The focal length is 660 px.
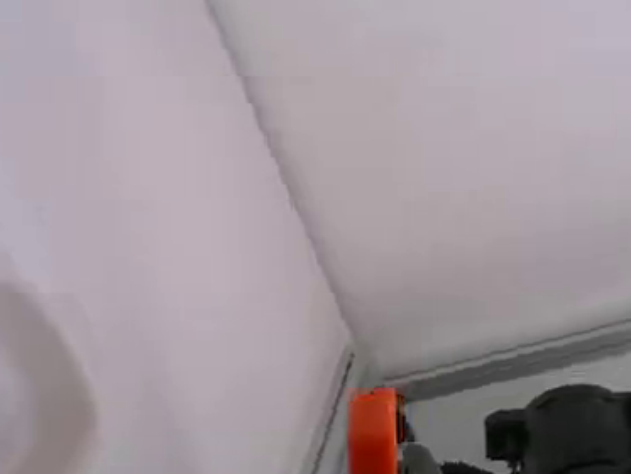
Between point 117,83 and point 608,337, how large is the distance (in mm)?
737

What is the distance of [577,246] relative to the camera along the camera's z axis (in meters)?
0.925

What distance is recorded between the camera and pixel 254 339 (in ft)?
2.516

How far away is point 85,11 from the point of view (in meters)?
0.648

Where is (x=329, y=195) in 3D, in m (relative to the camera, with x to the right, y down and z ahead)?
(0.022, -0.061, 0.987)

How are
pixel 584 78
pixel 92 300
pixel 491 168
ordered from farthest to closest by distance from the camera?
pixel 491 168 → pixel 584 78 → pixel 92 300

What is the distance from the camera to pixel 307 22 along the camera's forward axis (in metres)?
0.904

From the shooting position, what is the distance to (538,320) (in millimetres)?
982

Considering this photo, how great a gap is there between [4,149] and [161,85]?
0.871 feet

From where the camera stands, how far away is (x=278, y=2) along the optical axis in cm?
90.5

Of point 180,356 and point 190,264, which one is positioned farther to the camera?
point 190,264

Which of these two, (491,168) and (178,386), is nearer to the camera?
(178,386)

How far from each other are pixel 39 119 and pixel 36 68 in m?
0.046

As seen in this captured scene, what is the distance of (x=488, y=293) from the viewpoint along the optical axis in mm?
985

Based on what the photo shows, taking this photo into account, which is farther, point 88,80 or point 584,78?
point 584,78

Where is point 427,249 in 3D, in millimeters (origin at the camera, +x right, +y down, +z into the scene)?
(168, 19, 981)

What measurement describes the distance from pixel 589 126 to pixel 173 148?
1.773 feet

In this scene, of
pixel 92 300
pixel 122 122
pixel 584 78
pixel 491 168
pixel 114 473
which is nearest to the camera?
pixel 114 473

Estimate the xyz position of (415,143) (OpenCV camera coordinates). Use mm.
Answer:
(142, -133, 928)

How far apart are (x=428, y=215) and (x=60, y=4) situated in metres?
0.553

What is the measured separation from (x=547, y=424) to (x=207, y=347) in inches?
17.35

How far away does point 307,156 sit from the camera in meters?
0.973

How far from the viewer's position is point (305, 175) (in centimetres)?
98.5
